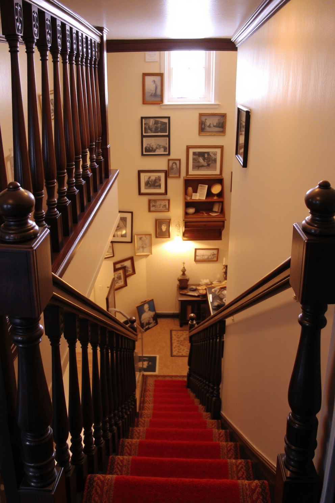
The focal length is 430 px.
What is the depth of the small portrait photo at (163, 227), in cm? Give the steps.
Opposite edges: (162, 218), (162, 238)
Actual size ~ 36.2 cm
Size in pixels = 238 - 218 = 20 px
Depth = focal length * actual size / size in pixels = 430 * 36.2 / 20 = 778.3 cm
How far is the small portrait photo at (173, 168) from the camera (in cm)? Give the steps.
Opposite edges: (174, 158), (174, 178)
Actual size ~ 34.4 cm
Size in pixels = 178 - 158 = 20 px
Depth = focal length * actual size / size in pixels = 430 * 34.4 / 20 = 739.6 cm
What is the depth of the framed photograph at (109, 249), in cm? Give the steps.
Opposite edges: (111, 242), (105, 258)
Actual size ~ 33.1 cm
Size in pixels = sqrt((111 - 105)**2 + (258 - 242)**2) = 17 px
Depth = focal length * actual size / size in pixels = 430 * 33.1 / 17 = 837.2 cm
